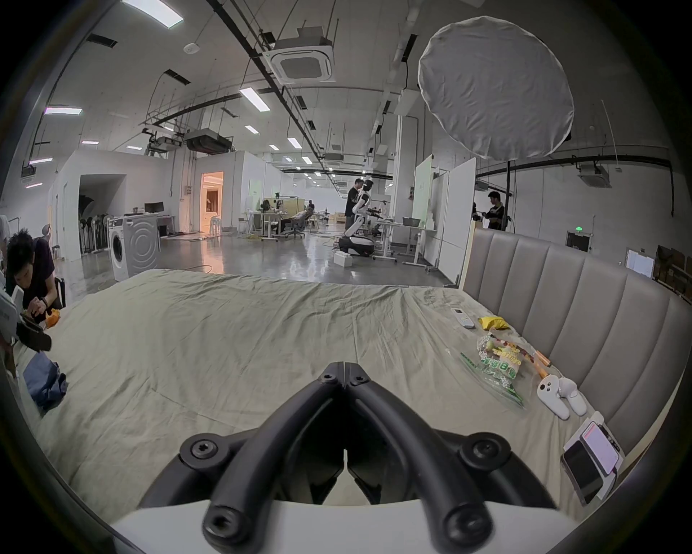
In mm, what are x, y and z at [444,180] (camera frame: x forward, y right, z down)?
(3091, 1744, -1712)

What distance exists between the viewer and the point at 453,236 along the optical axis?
2.749 m

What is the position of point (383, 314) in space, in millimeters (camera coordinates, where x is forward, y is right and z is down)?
(713, 132, 132)

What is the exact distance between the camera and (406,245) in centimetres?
541.4

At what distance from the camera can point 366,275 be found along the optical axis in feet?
9.467

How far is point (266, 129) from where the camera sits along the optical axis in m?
5.837

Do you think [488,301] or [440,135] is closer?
[488,301]

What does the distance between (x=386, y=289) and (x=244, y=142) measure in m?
8.236

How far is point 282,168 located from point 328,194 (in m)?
2.245

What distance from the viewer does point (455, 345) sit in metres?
0.532

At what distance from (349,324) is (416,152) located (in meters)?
6.239

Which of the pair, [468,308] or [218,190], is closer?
[468,308]

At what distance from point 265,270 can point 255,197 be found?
5.265 metres

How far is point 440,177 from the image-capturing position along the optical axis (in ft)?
10.915

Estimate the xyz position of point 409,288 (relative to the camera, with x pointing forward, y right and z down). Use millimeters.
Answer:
(999, 321, 58)

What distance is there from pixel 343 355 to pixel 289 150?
27.644 feet

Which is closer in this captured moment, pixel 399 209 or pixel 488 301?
pixel 488 301

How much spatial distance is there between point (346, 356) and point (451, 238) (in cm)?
294.4

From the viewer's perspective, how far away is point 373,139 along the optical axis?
21.136ft

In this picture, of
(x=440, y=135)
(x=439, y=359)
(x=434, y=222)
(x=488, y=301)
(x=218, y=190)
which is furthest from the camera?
(x=218, y=190)

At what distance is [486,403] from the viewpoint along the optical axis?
31.7cm

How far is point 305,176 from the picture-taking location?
6.903 m

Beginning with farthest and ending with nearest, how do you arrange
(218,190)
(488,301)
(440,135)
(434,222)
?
(218,190)
(440,135)
(434,222)
(488,301)
